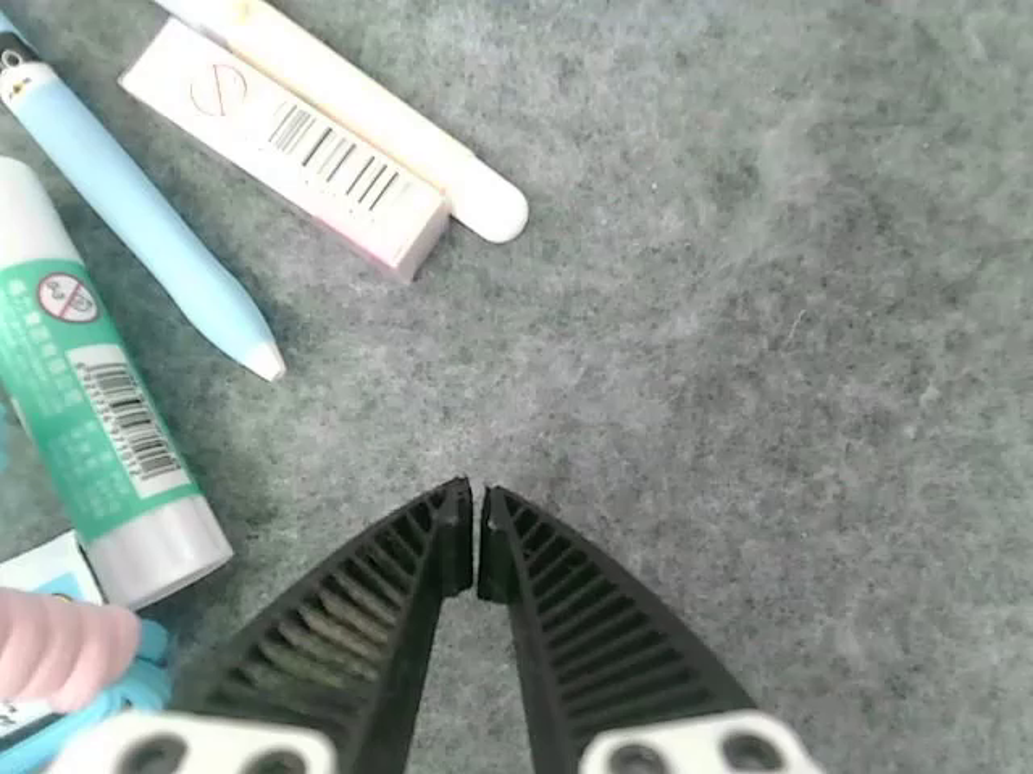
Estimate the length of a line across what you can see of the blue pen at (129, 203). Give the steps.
Physical size ~ 1.1 cm
Edge pixels: (107, 223), (152, 184)
Apparent size = sqrt((152 - 107)**2 + (223 - 184)**2) = 60 px
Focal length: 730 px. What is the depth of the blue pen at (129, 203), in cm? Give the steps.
Depth = focal length * physical size / apparent size = 730 * 1.1 / 60 = 13.4 cm
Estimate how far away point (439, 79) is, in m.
0.143
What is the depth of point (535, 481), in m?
0.135
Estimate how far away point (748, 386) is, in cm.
13.7
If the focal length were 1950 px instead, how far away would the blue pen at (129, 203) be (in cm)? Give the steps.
Depth = focal length * physical size / apparent size = 1950 * 1.1 / 60 = 35.8 cm
